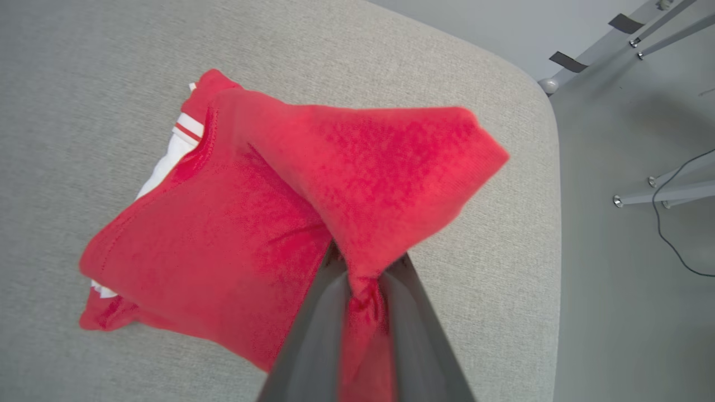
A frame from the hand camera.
Q: What's farther from the viewpoint: the point at 215,287 or the point at 252,43?
A: point at 252,43
Q: Tell me the distance between the camera and the point at 543,34. Give it in mm. Digits only.
A: 450
Q: How much more remote from the camera is the point at 528,104 than the point at 192,365 in mm? Digits only.
A: 152
Q: In this photo, does the point at 610,356 lie less than 600 millimetres from the point the shot was taken from?
A: no
Q: How far does the point at 467,279 lie from the point of view of this shot in mm? Digits only.
A: 246
Q: What is the true 3D distance from the point at 467,279 to the point at 610,356 in mm? Digits only.
A: 941
